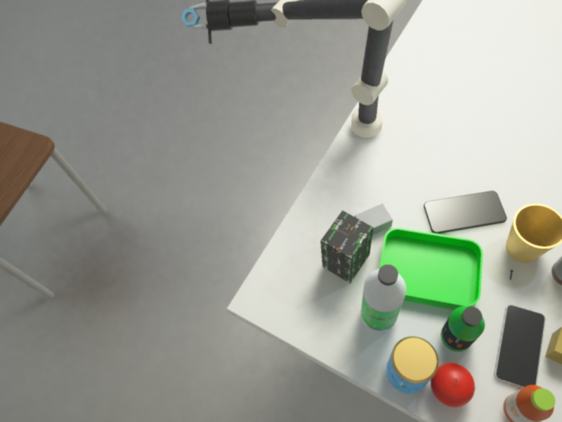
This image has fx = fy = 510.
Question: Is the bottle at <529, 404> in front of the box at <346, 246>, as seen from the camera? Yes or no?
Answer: yes

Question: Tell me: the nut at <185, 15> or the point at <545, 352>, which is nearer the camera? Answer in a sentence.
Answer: It's the point at <545, 352>.

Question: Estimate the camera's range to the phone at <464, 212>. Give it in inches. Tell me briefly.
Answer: 40.6 in from the camera.

